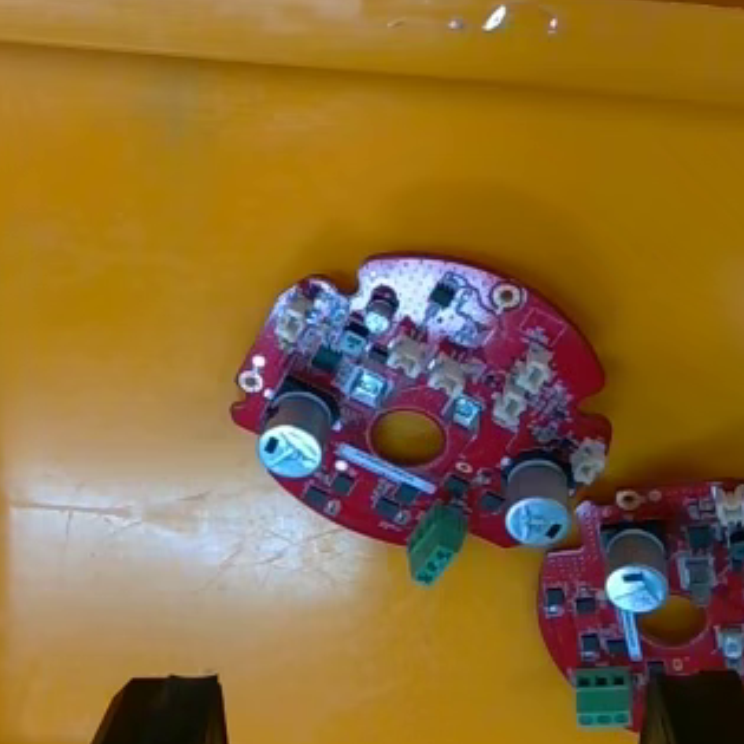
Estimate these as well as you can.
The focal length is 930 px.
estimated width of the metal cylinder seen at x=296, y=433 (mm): 15
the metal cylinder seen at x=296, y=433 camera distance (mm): 221
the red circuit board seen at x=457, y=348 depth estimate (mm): 224
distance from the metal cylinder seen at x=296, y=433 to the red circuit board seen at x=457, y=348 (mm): 43
